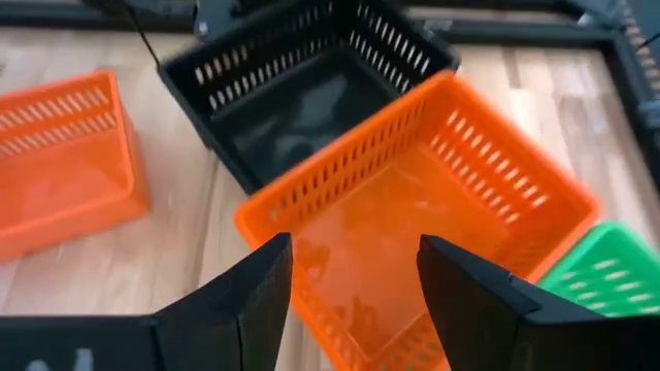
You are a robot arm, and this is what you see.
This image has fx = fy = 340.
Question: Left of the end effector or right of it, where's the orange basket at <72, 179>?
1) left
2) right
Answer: 1)

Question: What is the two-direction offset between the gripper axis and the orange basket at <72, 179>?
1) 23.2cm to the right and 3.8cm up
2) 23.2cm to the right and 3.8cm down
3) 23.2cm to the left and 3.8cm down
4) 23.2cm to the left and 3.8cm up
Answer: 3)

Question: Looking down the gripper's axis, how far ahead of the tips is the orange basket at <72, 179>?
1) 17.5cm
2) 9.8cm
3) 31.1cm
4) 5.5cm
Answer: 1)

